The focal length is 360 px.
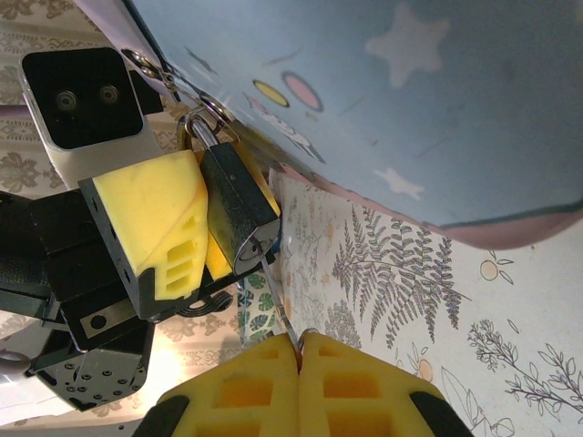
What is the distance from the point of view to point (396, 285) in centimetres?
20.1

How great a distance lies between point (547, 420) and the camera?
0.111m

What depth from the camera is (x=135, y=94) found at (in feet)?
0.565

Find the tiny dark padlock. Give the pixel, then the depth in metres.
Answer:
(235, 205), 0.096 metres

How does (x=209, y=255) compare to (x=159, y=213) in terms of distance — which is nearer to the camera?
(x=159, y=213)

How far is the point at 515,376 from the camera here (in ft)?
0.402

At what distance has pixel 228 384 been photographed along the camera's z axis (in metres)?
0.070

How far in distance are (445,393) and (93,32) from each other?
0.731 m

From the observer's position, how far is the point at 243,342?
1.544 ft

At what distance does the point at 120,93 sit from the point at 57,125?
0.031 metres

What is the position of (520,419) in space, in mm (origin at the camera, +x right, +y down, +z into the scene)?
(77, 69, 120)

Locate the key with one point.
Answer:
(276, 296)

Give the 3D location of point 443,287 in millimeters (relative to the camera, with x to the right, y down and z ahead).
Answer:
(68, 32, 162)

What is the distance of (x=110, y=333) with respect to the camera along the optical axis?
157 millimetres

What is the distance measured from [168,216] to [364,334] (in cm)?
18.0

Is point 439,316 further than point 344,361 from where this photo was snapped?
Yes

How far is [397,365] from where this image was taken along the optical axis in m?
0.198

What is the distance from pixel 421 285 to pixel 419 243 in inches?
0.82

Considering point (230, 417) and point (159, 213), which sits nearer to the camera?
point (230, 417)
